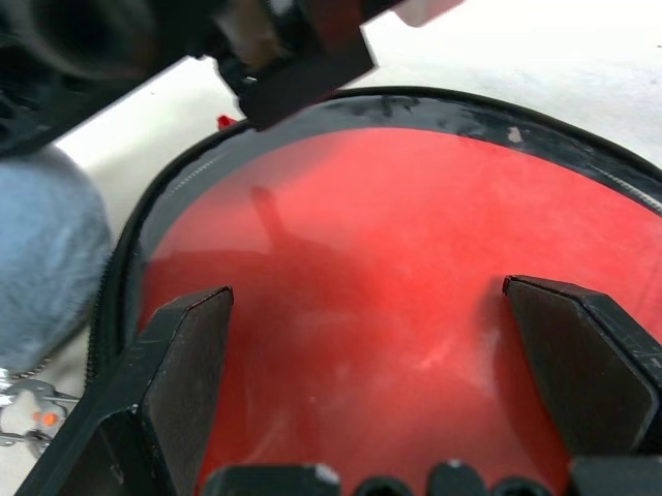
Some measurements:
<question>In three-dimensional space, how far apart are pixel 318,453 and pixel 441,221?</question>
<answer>about 7.3 centimeters</answer>
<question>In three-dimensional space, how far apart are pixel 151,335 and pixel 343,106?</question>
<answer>about 10.8 centimeters</answer>
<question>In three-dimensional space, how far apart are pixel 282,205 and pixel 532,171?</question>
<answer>about 8.2 centimeters</answer>
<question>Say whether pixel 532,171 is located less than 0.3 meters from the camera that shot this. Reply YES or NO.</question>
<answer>YES</answer>
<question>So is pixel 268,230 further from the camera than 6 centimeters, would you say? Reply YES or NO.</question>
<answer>YES</answer>
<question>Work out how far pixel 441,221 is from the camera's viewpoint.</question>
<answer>about 12.3 centimeters</answer>
